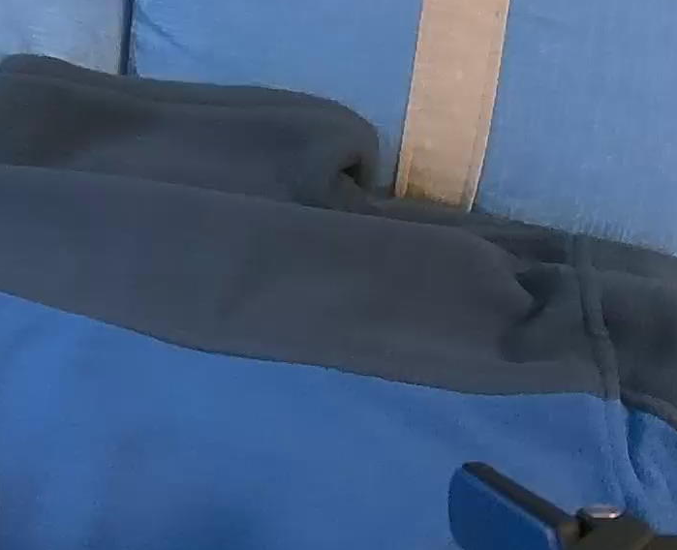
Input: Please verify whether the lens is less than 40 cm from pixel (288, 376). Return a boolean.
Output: True
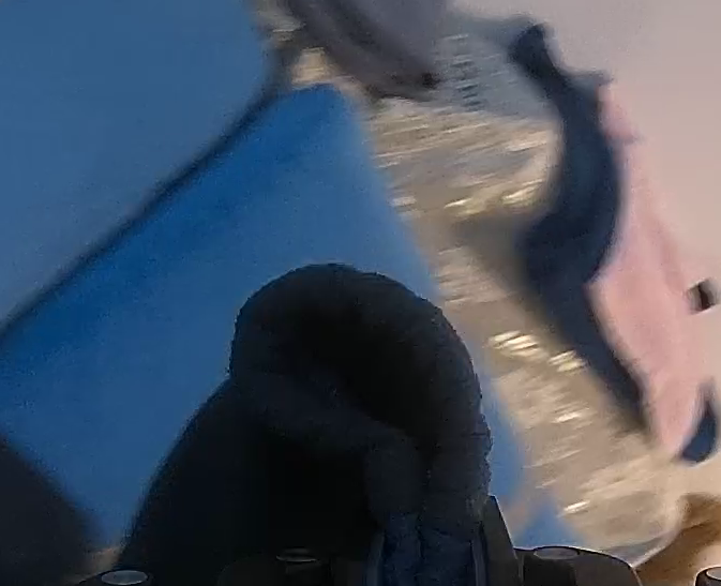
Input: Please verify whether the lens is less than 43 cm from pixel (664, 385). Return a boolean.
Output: False
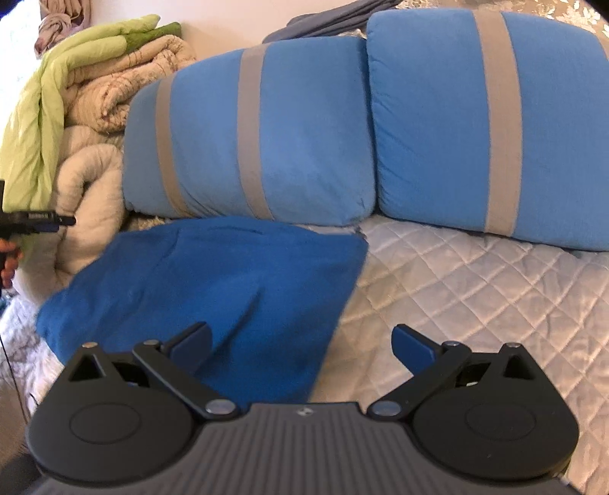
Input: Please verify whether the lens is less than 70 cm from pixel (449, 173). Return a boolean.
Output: True
